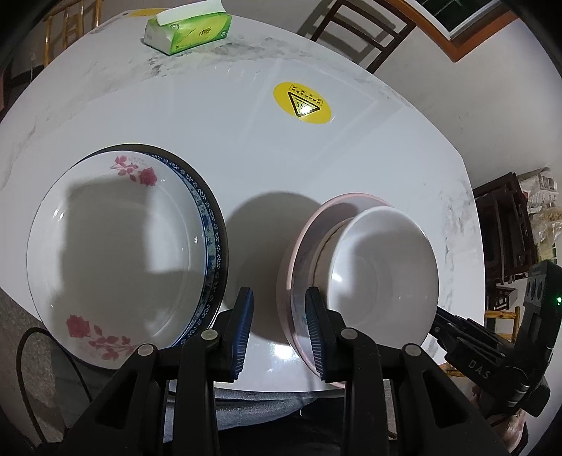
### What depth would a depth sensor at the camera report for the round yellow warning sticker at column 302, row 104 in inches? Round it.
roughly 11 inches

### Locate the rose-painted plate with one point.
column 116, row 245

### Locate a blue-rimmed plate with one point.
column 210, row 224

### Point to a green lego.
not in the image

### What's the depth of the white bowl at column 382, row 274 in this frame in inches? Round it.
roughly 7 inches

